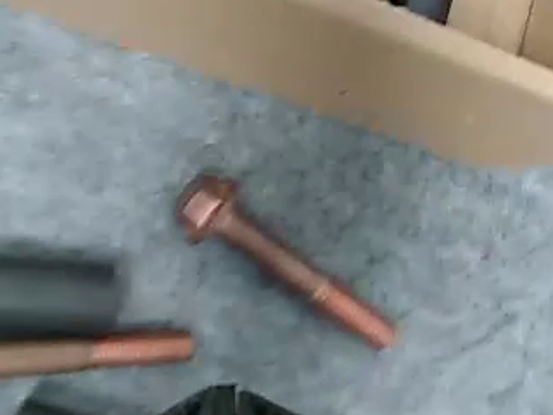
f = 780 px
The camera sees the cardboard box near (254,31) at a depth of 18.2 centimetres.
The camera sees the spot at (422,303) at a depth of 24.0 centimetres.
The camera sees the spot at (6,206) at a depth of 20.1 centimetres.
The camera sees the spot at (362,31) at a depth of 16.8 centimetres.
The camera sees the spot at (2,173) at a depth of 20.2 centimetres.
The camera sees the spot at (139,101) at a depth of 21.5 centimetres.
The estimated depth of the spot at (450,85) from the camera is 18.5 centimetres.
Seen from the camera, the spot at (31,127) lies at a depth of 20.5 centimetres.
